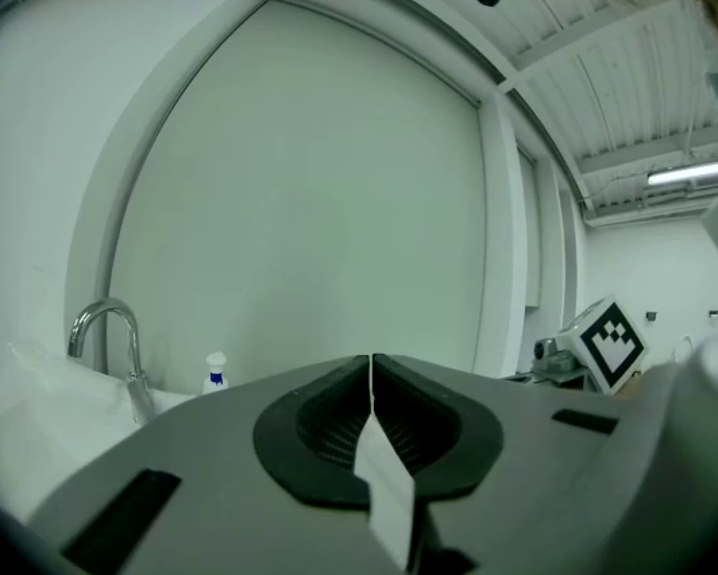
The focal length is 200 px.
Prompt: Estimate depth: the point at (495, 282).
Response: 36.3in.

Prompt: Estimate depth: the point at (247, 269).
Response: 20.8in.

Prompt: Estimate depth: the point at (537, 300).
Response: 53.6in.

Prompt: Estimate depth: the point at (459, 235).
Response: 34.5in.

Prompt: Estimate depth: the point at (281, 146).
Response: 21.1in.

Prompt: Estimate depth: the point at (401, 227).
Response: 28.9in.

